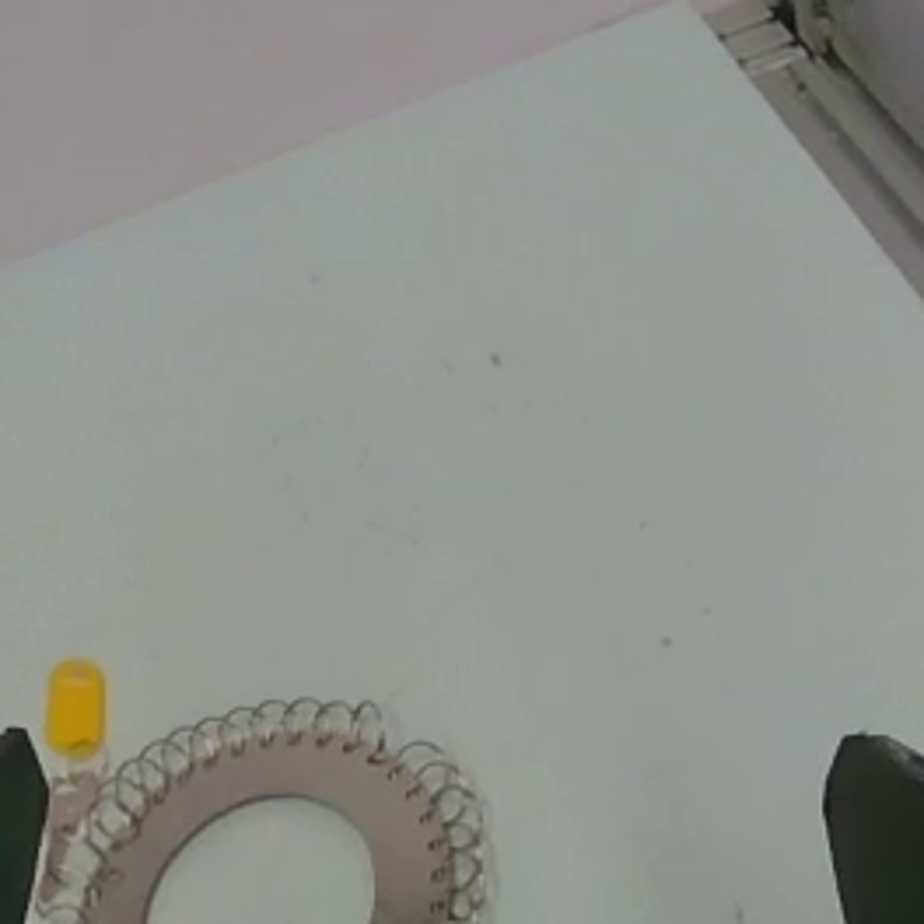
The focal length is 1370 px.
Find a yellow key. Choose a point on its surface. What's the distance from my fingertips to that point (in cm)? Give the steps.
Where the fingertips would meet: at (432, 758), depth ≈ 14.9 cm
Yellow key: at (71, 701), depth ≈ 53.4 cm
Ahead = object depth − fingertip depth = 53.4 − 14.9 = 38.5 cm
Right of the fingertips ≈ -14.4 cm
Down from the fingertips ≈ 2.2 cm
Distance = √(ahead² + right² + down²) = √(38.5² + (-14.4)² + 2.2²) = 41.2 cm
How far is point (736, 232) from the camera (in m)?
0.595
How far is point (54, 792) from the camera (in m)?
0.517
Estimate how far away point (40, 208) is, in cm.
76.3
